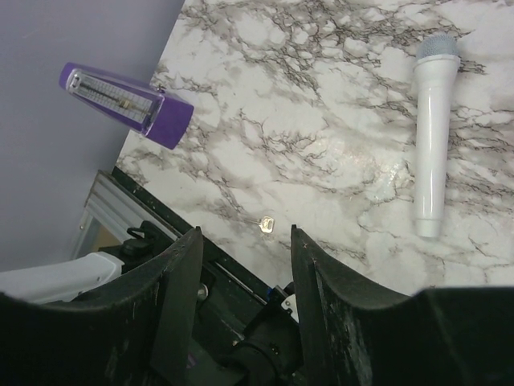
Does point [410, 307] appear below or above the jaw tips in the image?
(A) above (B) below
(B) below
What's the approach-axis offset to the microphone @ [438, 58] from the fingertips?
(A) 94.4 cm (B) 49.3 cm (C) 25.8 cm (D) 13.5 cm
(C) 25.8 cm
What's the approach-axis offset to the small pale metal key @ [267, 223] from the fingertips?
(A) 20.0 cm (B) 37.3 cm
(A) 20.0 cm
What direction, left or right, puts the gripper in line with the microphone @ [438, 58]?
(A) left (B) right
(B) right
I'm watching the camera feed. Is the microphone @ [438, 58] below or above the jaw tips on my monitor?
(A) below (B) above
(B) above
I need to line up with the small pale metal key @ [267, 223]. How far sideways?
right by 2.0 cm
